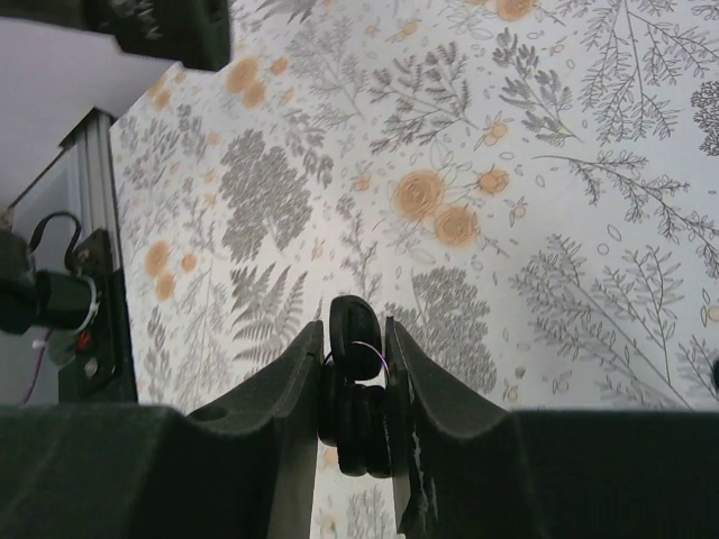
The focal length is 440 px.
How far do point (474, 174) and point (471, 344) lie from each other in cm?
11.8

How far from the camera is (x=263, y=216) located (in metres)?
0.406

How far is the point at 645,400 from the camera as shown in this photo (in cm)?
22.6

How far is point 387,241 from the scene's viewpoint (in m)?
0.331

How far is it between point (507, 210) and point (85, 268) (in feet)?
1.628

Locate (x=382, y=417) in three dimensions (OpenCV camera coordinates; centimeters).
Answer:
(0.6, 4.1, 12.6)

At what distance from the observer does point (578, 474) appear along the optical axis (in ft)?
0.102

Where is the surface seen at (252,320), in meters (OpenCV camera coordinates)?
(-0.093, 0.040, 0.380)

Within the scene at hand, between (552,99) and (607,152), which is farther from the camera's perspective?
(552,99)

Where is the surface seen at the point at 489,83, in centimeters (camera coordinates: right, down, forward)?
(9.4, -13.9, 32.0)

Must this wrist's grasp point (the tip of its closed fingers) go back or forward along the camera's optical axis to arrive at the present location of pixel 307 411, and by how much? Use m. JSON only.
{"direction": "back", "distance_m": 0.052}

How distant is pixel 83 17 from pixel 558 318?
28.1cm

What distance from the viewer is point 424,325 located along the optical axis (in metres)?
0.300

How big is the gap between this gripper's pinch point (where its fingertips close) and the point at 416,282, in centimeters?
16.7

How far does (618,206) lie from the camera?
0.256 m

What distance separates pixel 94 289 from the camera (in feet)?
1.631

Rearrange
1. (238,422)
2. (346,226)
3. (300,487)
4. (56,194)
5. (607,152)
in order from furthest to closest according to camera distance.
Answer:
(56,194) → (346,226) → (607,152) → (300,487) → (238,422)

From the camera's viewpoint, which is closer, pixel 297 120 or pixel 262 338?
pixel 262 338

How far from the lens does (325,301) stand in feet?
1.137

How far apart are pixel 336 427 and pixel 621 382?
184 millimetres

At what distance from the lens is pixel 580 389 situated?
0.243 meters

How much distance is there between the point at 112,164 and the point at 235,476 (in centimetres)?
63.6

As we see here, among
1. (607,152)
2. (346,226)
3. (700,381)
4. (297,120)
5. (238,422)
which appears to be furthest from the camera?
(297,120)

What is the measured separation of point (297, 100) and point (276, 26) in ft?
0.374

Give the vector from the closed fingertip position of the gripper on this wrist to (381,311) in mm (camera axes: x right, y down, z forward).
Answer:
(17, 8, 170)

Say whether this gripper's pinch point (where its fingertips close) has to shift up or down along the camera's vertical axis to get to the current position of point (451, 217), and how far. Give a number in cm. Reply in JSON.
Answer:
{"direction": "up", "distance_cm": 5.9}

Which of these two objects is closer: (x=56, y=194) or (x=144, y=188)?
(x=144, y=188)
